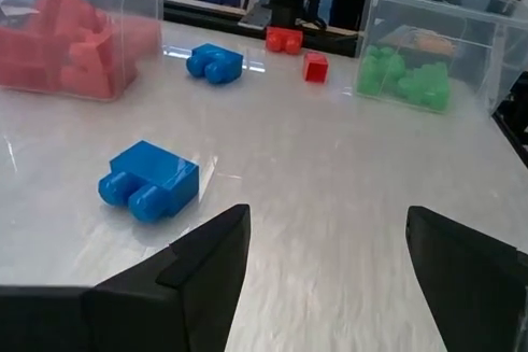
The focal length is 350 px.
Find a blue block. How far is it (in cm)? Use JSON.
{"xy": [151, 181], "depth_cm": 27.6}
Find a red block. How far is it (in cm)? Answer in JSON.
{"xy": [285, 39], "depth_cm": 61.0}
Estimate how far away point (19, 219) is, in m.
0.267
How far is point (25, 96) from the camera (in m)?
0.396
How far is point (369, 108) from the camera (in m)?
0.503
